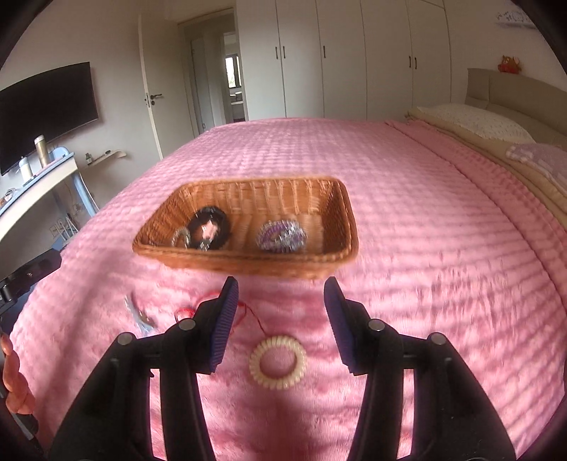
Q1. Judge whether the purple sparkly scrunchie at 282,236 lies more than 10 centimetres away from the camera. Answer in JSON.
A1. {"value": true}

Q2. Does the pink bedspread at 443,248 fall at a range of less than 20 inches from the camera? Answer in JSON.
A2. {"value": true}

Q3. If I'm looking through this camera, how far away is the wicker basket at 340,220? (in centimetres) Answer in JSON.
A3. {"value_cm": 27}

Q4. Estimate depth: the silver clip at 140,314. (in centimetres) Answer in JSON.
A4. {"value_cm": 22}

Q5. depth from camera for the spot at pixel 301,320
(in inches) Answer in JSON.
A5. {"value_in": 9}

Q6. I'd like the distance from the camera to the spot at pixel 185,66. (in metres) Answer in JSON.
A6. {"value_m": 2.07}

